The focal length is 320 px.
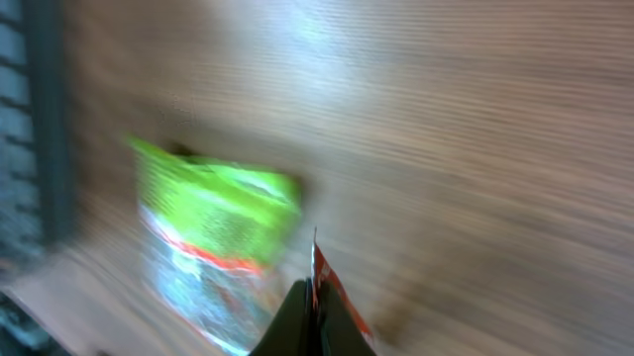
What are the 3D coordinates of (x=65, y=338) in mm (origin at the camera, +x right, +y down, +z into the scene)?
(-384, 250, 492)

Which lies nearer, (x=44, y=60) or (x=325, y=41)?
(x=325, y=41)

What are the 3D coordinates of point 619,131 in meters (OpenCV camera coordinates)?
(0.126, -0.019, 0.131)

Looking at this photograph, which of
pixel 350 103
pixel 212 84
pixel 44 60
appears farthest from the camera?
pixel 44 60

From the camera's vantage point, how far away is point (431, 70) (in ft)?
0.533

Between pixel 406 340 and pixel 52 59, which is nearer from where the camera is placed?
pixel 406 340

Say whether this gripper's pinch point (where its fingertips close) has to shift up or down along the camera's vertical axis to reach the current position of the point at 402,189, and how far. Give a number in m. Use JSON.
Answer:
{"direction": "up", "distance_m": 0.028}

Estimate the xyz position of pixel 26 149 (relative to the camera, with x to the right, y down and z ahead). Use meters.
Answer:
(-0.281, -0.027, 0.311)

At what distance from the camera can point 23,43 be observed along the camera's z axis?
0.286m

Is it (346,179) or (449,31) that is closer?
(449,31)

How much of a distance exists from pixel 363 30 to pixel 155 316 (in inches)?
13.70

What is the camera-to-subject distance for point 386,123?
17.9 centimetres

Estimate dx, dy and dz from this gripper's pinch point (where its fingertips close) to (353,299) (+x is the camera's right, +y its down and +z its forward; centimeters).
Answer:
(2.6, 4.5, 11.6)

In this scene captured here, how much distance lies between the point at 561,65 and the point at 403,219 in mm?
102

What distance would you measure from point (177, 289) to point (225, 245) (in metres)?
0.076

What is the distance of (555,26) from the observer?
0.442ft

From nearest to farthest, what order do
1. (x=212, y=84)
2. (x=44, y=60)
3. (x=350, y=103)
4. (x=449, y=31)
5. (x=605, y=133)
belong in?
(x=605, y=133) < (x=449, y=31) < (x=350, y=103) < (x=212, y=84) < (x=44, y=60)

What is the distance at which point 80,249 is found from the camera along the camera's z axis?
15.85 inches

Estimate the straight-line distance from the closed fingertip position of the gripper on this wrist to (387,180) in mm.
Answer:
104

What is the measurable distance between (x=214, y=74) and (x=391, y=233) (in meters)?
0.168

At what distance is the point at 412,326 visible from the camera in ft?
0.634

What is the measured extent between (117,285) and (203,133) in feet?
0.808

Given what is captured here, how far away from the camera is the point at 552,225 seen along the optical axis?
5.83 inches

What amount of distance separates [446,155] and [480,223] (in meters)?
0.039

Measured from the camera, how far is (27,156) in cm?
31.3

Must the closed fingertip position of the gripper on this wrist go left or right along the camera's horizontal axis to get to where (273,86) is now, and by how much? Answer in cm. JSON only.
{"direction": "left", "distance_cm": 2.6}

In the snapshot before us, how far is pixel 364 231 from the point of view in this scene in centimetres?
19.8
